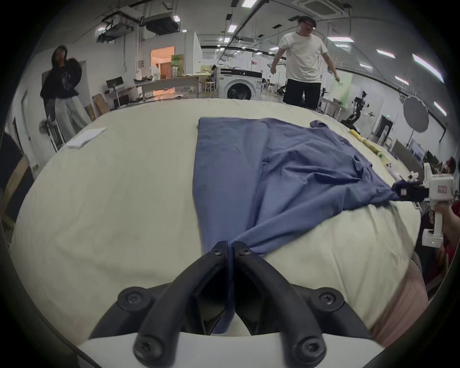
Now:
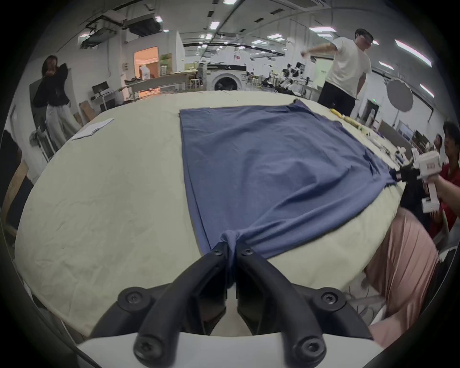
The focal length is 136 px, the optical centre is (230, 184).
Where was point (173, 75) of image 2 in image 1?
[185, 78]
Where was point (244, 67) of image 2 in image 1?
[260, 74]
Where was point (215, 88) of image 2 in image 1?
[229, 93]
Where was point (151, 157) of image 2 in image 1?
[115, 210]
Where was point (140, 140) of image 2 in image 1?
[113, 174]
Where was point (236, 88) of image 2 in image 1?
[250, 95]
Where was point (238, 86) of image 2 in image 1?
[252, 93]
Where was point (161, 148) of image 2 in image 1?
[129, 195]
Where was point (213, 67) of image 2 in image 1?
[226, 71]
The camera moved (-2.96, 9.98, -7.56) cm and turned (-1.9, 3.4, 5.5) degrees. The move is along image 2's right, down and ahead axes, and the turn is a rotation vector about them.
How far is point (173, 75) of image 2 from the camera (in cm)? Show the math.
In image 1: (185, 78)
Lens distortion: too large to triangulate
Depth by eye ≈ 119.8 cm
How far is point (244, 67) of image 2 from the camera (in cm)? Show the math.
In image 1: (260, 74)
Lens distortion: too large to triangulate
Depth by eye ≈ 148.4 cm
